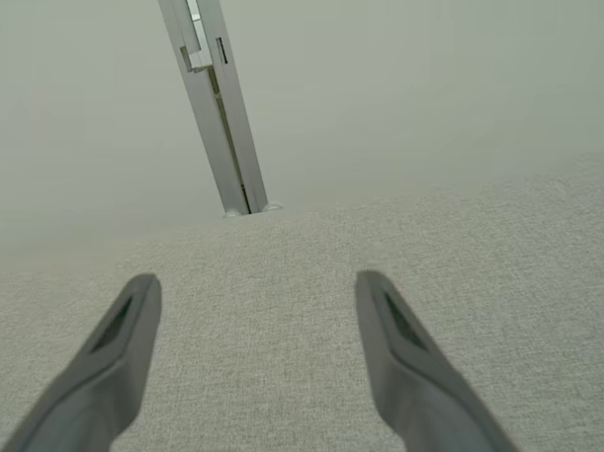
If you stretched a string from the point at (574, 129) straight to the point at (401, 61), how long would it be?

Roughly 10in

At what distance from the camera does the point at (574, 129) appear?

Roughly 29in

Is the distance from the camera to the point at (401, 61) smaller than the distance from the camera to the point at (452, 227)?

Nope

Would the point at (326, 408) be farther from the viewpoint than the point at (192, 210)?

Nope

Range to the point at (139, 79)?

Roughly 28in

What's the distance from my viewpoint to the point at (412, 72)?

Roughly 28in

Based on this photo, what's the distance between the point at (139, 79) and the point at (412, 72)?

Roughly 15in

